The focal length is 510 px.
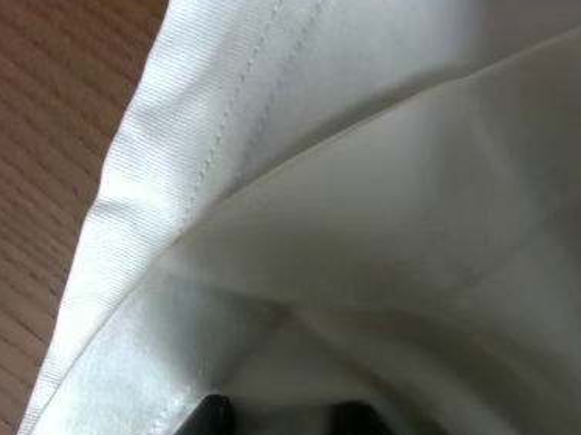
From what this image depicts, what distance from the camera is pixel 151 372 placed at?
98 mm

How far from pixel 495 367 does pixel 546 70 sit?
51 mm

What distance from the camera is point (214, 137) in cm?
9.0

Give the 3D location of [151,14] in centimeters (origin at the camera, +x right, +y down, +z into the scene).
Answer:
(-2.5, -3.6, 8.9)

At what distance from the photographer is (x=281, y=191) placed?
0.295 feet

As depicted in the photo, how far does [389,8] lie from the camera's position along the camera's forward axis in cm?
8.4

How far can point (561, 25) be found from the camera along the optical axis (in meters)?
0.082

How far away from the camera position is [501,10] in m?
0.082

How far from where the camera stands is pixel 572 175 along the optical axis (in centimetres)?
8.5

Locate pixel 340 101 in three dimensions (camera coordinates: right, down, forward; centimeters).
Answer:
(0.8, -2.0, 8.7)

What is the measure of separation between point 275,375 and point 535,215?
0.177ft

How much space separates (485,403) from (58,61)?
10.0 centimetres

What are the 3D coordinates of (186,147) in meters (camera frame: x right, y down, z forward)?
(-0.019, -0.013, 0.091)

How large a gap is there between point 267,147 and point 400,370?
0.047m

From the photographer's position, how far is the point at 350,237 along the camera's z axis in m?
0.090

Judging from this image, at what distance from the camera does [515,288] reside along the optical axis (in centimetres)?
8.8

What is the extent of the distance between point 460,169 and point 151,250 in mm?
58
